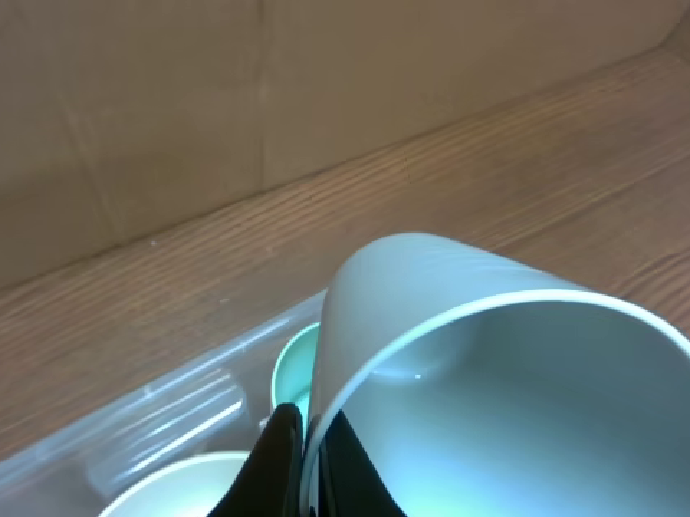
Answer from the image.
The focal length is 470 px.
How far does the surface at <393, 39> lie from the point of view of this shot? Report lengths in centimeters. roughly 40.9 cm
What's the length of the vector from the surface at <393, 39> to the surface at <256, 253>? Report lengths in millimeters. roughly 225 mm
